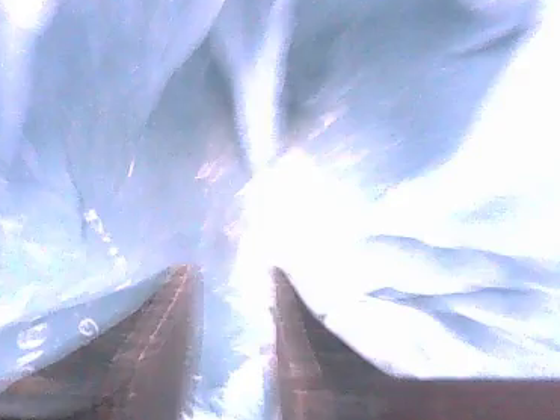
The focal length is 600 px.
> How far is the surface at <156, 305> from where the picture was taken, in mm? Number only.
112
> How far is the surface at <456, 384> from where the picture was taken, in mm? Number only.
34
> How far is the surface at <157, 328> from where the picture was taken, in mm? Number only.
106
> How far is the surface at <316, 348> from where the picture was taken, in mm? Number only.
92
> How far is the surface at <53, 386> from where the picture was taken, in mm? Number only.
73
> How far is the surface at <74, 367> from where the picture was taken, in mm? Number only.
82
